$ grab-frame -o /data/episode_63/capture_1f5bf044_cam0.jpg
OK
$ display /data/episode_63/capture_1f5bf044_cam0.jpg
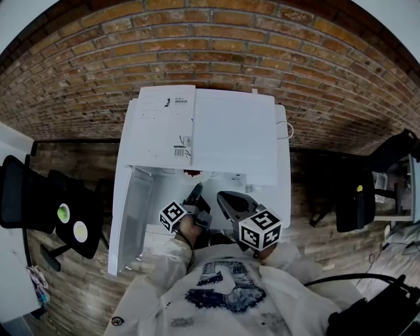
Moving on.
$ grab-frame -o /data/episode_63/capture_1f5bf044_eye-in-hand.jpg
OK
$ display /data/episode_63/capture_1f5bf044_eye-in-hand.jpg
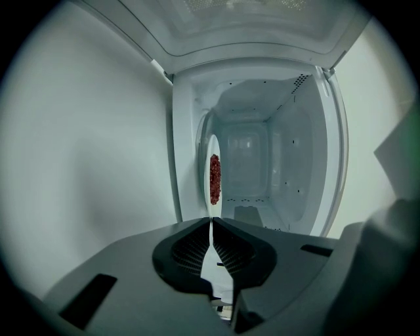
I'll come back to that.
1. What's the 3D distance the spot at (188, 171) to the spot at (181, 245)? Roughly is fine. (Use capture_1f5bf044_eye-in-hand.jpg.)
9 centimeters
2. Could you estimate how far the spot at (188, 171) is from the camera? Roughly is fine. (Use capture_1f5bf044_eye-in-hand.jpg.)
13 centimeters
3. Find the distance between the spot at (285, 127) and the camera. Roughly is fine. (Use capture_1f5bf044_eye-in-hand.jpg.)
21 centimeters
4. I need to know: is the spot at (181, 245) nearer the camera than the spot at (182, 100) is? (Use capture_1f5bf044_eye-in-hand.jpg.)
Yes
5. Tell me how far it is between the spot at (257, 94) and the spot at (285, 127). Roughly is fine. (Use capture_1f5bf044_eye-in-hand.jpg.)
11 centimeters
